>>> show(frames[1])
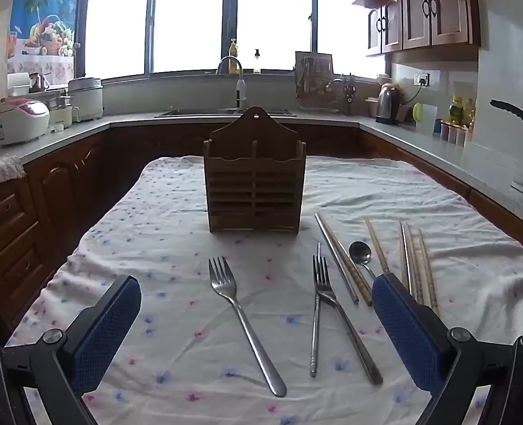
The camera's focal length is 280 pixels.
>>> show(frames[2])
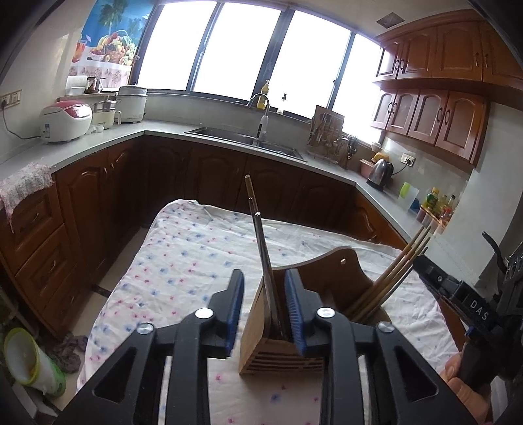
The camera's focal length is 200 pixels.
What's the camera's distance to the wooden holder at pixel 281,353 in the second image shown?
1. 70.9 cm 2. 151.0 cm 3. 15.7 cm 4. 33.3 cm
3

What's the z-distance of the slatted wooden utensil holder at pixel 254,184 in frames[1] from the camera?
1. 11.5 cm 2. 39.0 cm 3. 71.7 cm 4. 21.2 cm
2

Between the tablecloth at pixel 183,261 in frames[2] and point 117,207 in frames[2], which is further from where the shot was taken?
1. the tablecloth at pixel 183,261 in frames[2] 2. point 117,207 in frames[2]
2

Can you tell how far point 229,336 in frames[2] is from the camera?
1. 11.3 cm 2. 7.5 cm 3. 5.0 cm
2

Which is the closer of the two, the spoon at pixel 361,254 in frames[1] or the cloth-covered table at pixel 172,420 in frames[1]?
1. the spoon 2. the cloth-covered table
2

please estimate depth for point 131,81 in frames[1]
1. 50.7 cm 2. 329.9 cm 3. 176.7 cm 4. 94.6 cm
3

